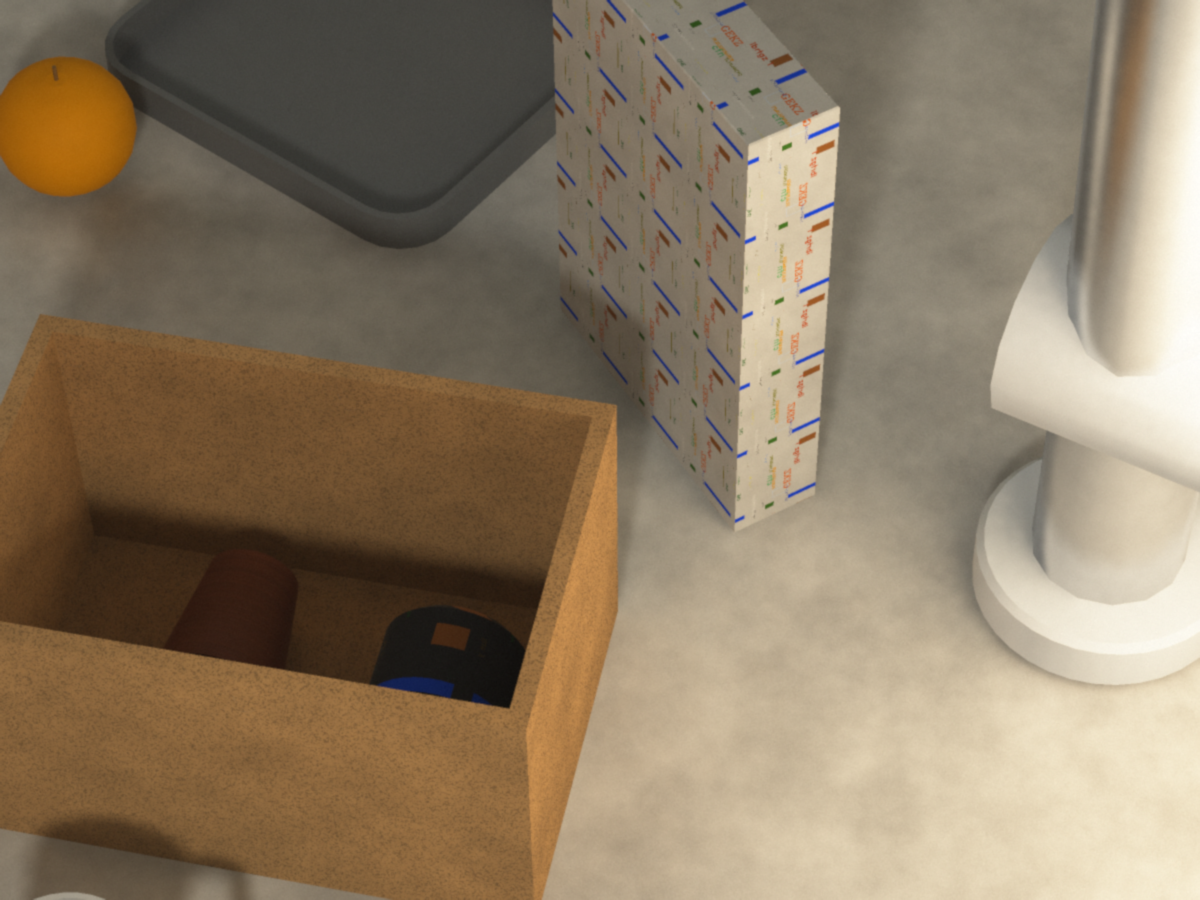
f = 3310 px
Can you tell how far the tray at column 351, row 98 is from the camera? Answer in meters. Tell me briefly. About 2.02 m.
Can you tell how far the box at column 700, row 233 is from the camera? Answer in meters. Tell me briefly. About 1.68 m.
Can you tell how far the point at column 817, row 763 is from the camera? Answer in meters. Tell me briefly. About 1.71 m.
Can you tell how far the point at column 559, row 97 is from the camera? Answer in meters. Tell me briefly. About 1.78 m.
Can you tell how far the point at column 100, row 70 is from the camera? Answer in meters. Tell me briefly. About 1.94 m.
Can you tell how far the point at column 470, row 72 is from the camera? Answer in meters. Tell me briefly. About 2.03 m.
